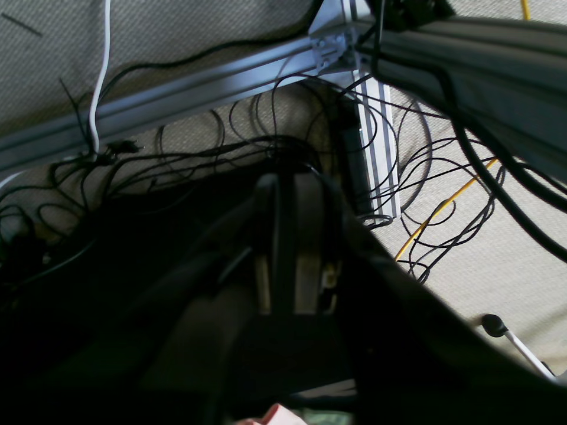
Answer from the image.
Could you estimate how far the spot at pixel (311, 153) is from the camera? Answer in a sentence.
The distance from the camera to the spot at pixel (311, 153) is 65.5 cm.

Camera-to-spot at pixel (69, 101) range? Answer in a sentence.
In camera coordinates, the spot at pixel (69, 101) has a depth of 57.2 cm.

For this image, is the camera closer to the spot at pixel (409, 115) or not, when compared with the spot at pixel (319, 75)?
No.

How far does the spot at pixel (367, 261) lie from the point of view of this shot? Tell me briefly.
The depth of the spot at pixel (367, 261) is 7.7 cm.

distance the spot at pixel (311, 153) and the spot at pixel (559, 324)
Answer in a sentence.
The spot at pixel (311, 153) and the spot at pixel (559, 324) are 112.9 cm apart.

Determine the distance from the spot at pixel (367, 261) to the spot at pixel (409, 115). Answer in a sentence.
As the crow flies, the spot at pixel (367, 261) to the spot at pixel (409, 115) is 67.7 cm.

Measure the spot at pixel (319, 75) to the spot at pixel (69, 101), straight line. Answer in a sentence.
Taking depth into account, the spot at pixel (319, 75) and the spot at pixel (69, 101) are 43.6 cm apart.

